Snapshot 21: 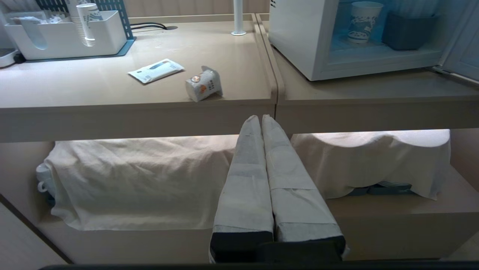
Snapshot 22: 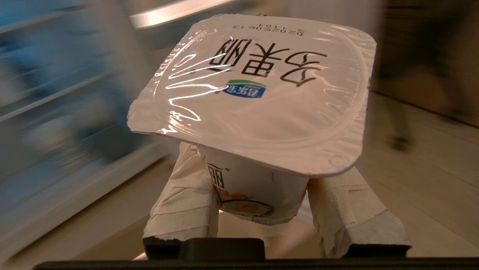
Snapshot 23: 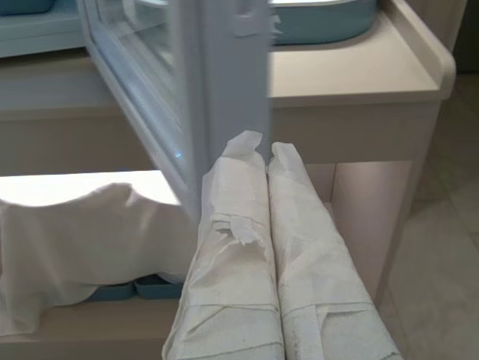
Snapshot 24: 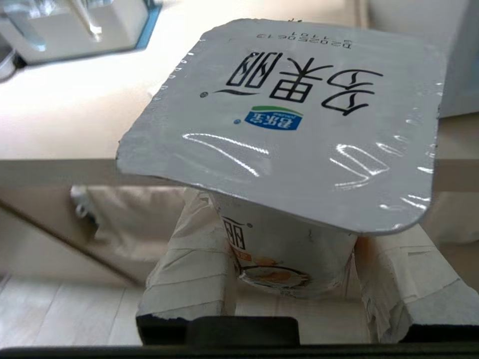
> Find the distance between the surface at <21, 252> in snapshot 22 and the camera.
about 0.432m
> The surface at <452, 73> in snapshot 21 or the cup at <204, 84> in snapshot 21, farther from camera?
the surface at <452, 73> in snapshot 21
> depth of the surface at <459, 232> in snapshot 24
about 0.743m
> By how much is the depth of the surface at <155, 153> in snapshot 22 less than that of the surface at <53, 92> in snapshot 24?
0.136m
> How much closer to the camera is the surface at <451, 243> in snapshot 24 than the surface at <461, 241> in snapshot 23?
0.790m
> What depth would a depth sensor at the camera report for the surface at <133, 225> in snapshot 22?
about 0.449m
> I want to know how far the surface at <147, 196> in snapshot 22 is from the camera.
about 0.482m
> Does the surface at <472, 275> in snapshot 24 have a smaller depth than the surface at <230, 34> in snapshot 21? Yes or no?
yes
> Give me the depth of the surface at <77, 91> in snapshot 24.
about 0.652m
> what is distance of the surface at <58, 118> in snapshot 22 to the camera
about 0.505m
